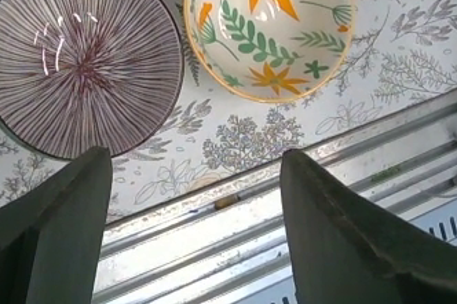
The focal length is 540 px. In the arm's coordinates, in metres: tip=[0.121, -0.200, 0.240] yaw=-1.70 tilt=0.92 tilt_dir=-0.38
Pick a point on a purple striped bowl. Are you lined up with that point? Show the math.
Purple striped bowl: at (80, 52)
Where the gripper would land if it went straight down: (100, 125)
Offset right in the picture ≈ -0.011 m
Offset up in the picture ≈ 0.046 m
Picture right, in the arm's axes = (cos(yaw), sin(yaw)) = (cos(-1.70), sin(-1.70)) = (-0.129, -0.992)
Picture up, in the arm's axes = (-sin(yaw), cos(yaw)) = (0.992, -0.129)
Move = offset right · picture right + offset up · picture up = -0.011 · (-0.129, -0.992) + 0.046 · (0.992, -0.129) = (0.047, 0.005) m
New position = tip + move = (0.121, -0.200) + (0.047, 0.005) = (0.168, -0.195) m
Distance to move = √(0.047² + 0.005²) = 0.047 m
Lined up (within 0.02 m)? 0.047 ≥ 0.02, so no
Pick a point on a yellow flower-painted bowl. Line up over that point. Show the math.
Yellow flower-painted bowl: at (269, 11)
Where the gripper would land if it went straight down: (100, 125)
Offset right in the picture ≈ 0.127 m
Offset up in the picture ≈ 0.082 m
Picture right, in the arm's axes = (cos(yaw), sin(yaw)) = (cos(-1.70), sin(-1.70)) = (-0.129, -0.992)
Picture up, in the arm's axes = (-sin(yaw), cos(yaw)) = (0.992, -0.129)
Move = offset right · picture right + offset up · picture up = 0.127 · (-0.129, -0.992) + 0.082 · (0.992, -0.129) = (0.065, -0.137) m
New position = tip + move = (0.121, -0.200) + (0.065, -0.137) = (0.186, -0.337) m
Distance to move = √(0.065² + (-0.137)²) = 0.152 m
Lined up before moving (within 0.02 m)? 0.152 ≥ 0.02, so no
